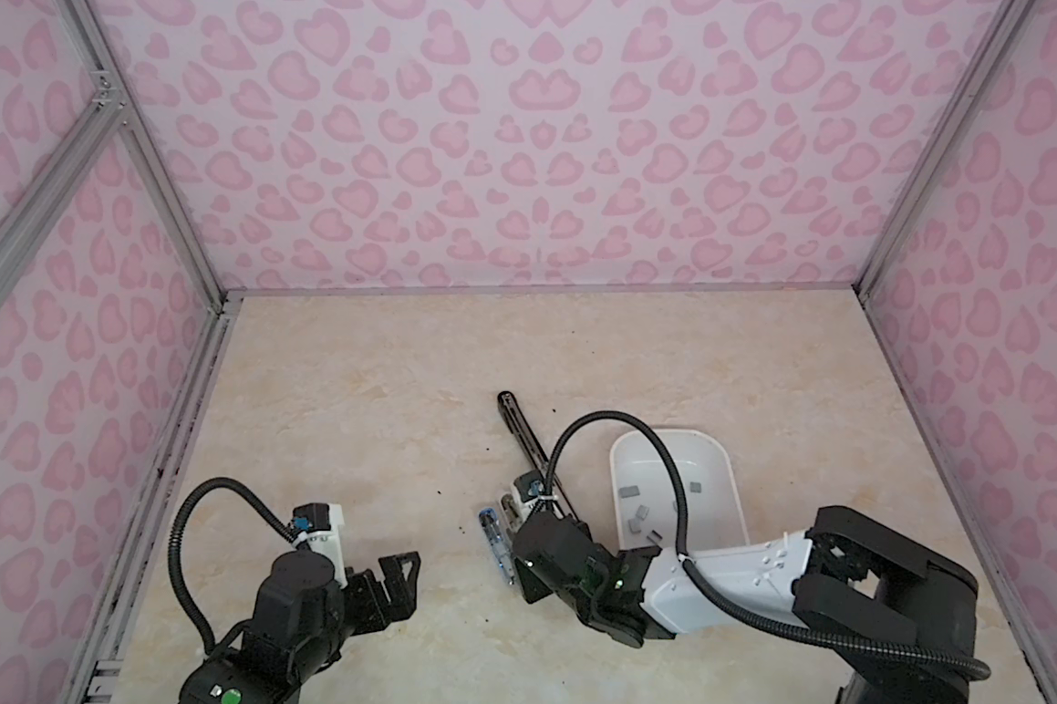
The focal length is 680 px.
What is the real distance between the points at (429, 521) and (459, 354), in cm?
30.3
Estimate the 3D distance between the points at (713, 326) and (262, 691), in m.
0.90
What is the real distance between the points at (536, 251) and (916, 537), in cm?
72.1
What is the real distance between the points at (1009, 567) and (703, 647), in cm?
47.0
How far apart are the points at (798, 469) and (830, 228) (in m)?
0.44
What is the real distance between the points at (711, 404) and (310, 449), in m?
0.62
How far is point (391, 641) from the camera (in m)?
0.85
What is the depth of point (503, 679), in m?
0.82
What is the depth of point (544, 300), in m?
1.22
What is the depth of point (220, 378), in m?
1.13
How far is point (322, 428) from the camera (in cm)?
105.5
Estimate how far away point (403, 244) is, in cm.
119.2
